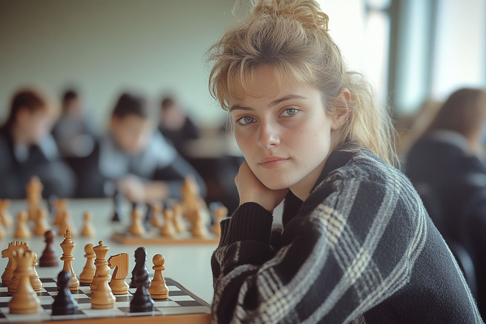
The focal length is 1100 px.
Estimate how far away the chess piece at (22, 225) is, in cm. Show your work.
Opposite edges: (22, 210), (22, 238)
Actual size ~ 5.1 cm
Size in the image = 238 - 210 = 28 px
Distance = focal length * actual size / size in the image = 1100 * 5.1 / 28 = 200.4 cm
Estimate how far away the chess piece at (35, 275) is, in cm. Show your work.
Opposite edges: (34, 253), (41, 289)
Actual size ~ 5.1 cm
Size in the image = sqrt((41 - 34)**2 + (289 - 253)**2) = 37 px
Distance = focal length * actual size / size in the image = 1100 * 5.1 / 37 = 151.6 cm
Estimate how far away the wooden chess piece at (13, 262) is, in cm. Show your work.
Opposite edges: (25, 242), (2, 284)
Actual size ~ 6.7 cm
Size in the image = sqrt((25 - 2)**2 + (284 - 242)**2) = 48 px
Distance = focal length * actual size / size in the image = 1100 * 6.7 / 48 = 153.5 cm
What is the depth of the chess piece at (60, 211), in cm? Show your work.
Opposite edges: (60, 198), (59, 225)
Actual size ~ 5.7 cm
Size in the image = sqrt((60 - 59)**2 + (225 - 198)**2) = 27 px
Distance = focal length * actual size / size in the image = 1100 * 5.7 / 27 = 232.2 cm
